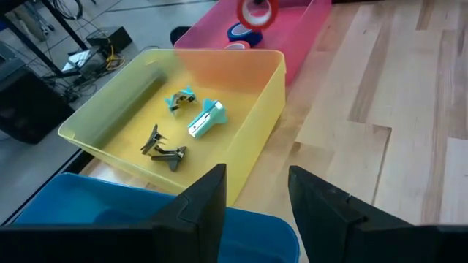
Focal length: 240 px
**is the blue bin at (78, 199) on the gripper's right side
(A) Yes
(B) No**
B

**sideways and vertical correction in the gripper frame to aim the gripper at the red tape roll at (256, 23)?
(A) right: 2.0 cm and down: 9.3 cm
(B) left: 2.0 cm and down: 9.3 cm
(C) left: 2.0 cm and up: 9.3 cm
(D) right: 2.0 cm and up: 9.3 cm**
D

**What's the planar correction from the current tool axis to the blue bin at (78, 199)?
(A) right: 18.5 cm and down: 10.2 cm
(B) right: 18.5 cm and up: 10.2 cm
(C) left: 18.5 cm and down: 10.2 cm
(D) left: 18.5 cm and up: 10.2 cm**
C

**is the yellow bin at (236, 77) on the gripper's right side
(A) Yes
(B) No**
B

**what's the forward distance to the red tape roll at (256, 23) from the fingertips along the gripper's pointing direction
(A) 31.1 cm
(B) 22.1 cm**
A

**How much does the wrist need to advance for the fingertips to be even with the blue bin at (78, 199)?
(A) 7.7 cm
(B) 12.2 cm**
B

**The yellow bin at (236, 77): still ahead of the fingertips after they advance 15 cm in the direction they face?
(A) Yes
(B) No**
A

